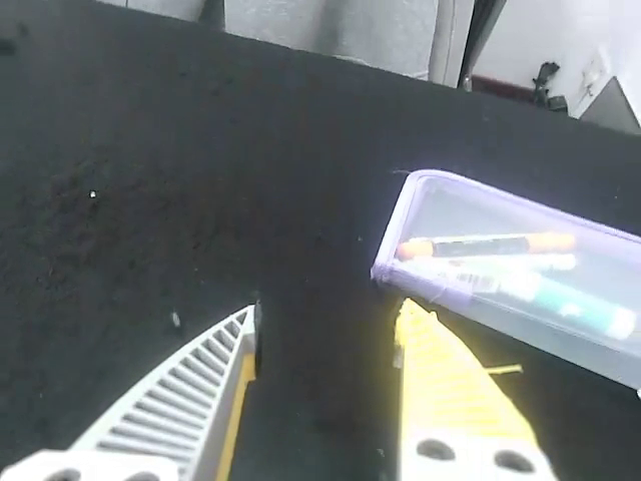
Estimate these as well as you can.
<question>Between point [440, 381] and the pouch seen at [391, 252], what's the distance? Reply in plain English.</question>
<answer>Estimated: 195 mm.</answer>
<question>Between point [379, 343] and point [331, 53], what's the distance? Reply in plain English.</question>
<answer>Estimated: 500 mm.</answer>
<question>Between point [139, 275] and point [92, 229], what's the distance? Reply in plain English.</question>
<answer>Estimated: 48 mm.</answer>
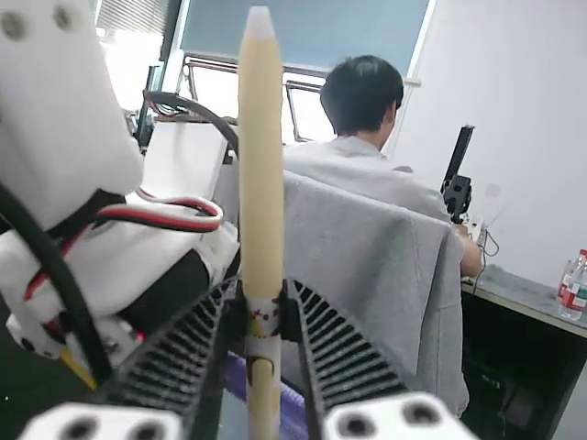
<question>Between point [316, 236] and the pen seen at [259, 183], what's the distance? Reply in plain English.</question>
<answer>Estimated: 629 mm.</answer>
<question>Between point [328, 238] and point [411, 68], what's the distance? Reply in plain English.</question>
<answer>Estimated: 2007 mm.</answer>
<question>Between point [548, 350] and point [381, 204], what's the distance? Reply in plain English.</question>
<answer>Estimated: 1226 mm.</answer>
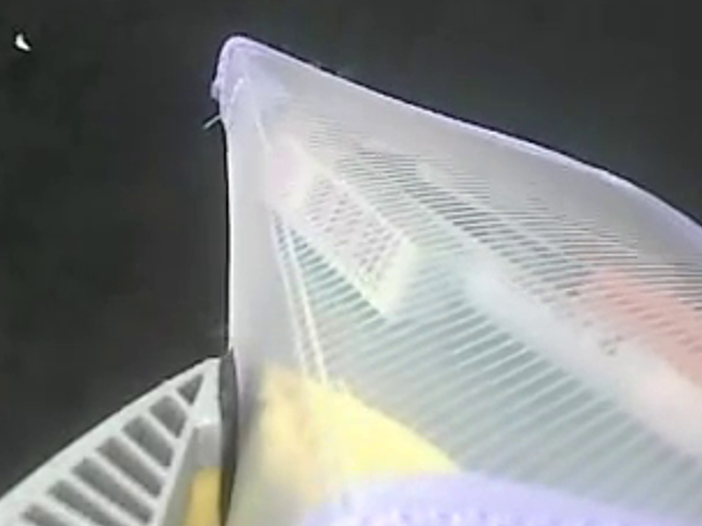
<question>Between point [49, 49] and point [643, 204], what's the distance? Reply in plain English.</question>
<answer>Estimated: 158 mm.</answer>
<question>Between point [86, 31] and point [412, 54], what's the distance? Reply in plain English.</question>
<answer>Estimated: 83 mm.</answer>
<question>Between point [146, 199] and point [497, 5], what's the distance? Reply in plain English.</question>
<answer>Estimated: 107 mm.</answer>
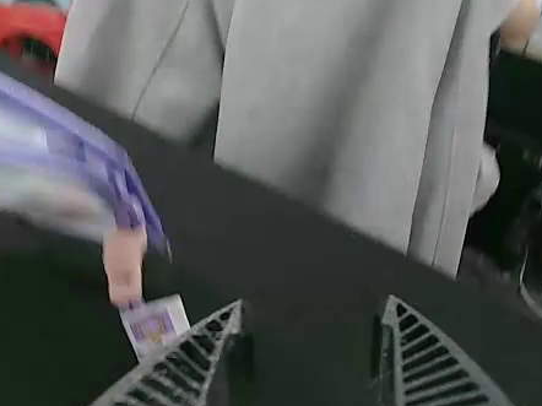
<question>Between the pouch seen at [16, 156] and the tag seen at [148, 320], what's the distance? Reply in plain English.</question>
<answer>Estimated: 124 mm.</answer>
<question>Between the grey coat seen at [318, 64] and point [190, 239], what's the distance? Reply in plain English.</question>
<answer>Estimated: 357 mm.</answer>
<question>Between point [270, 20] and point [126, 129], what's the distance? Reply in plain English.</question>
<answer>Estimated: 267 mm.</answer>
